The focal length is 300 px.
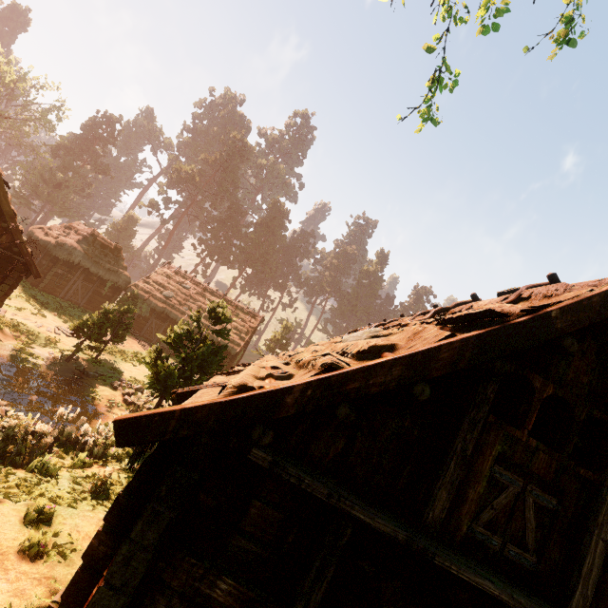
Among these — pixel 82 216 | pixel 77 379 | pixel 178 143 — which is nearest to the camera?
pixel 77 379

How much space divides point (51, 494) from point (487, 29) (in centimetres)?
1277

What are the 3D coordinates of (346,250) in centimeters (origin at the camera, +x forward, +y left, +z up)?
(7194, -1000, 1270)

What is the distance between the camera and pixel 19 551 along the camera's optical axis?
16.0 feet

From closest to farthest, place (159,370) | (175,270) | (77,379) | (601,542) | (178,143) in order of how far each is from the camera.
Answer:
(601,542), (159,370), (77,379), (175,270), (178,143)

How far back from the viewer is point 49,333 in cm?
1820

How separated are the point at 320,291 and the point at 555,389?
214 feet

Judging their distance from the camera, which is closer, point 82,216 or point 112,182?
point 82,216

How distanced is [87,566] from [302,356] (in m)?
3.76

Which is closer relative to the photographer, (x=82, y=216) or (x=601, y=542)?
(x=601, y=542)

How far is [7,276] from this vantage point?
47.5ft

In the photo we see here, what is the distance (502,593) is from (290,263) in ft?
217

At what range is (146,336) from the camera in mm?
29375

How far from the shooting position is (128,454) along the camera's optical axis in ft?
34.1

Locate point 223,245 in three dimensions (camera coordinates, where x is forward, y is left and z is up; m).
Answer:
(57.22, 15.11, 11.00)

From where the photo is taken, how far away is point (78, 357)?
16.9 meters

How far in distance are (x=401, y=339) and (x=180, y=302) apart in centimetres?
3019

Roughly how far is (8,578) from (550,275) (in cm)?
975

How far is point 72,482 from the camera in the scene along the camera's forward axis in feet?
24.4

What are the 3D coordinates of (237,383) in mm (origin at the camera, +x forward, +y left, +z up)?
(3723, 809, -971)

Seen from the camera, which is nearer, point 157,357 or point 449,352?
point 449,352

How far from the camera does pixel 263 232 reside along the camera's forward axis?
5953 centimetres

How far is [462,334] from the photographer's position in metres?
3.83
